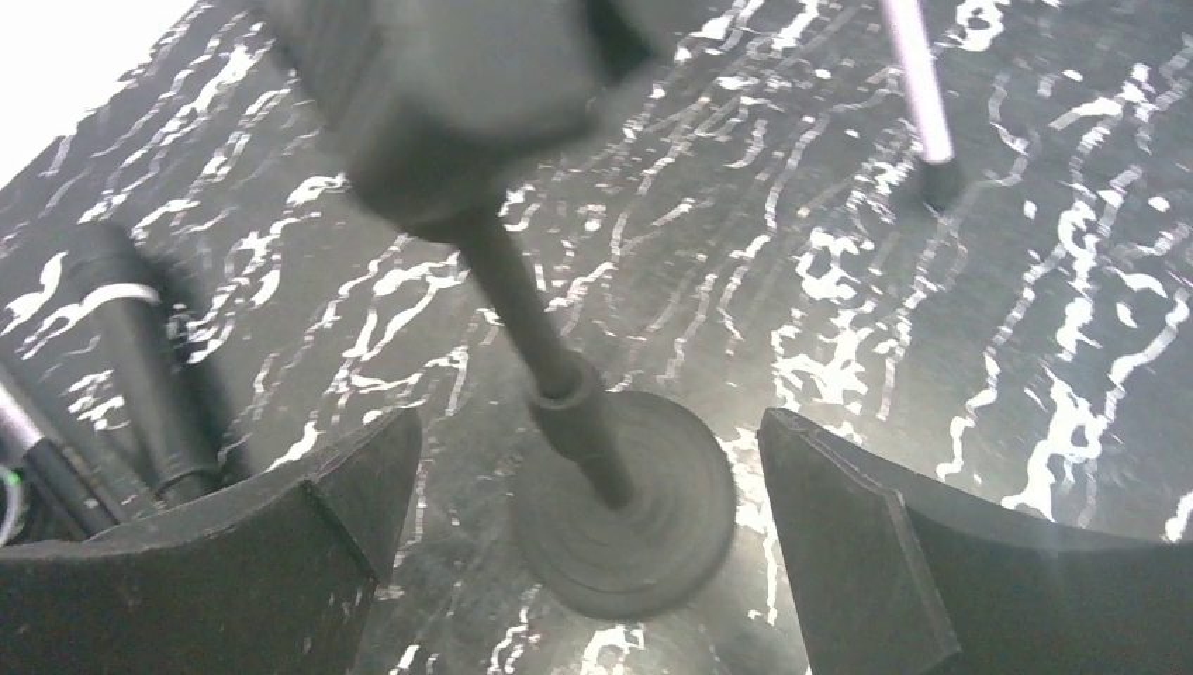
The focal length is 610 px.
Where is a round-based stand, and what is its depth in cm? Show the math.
Pixel: (623, 561)
Opposite edges: (535, 574), (721, 447)
Size in pixels = √((721 - 535)² + (574 - 447)²) = 225 px
Actual size ≈ 11.2 cm
Depth = focal length × actual size / size in pixels = 610 × 11.2 / 225 = 30.4 cm
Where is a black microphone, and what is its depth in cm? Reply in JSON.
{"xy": [110, 273], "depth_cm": 39.2}
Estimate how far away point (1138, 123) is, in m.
0.329
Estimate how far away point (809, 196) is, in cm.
34.9
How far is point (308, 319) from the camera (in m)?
0.382
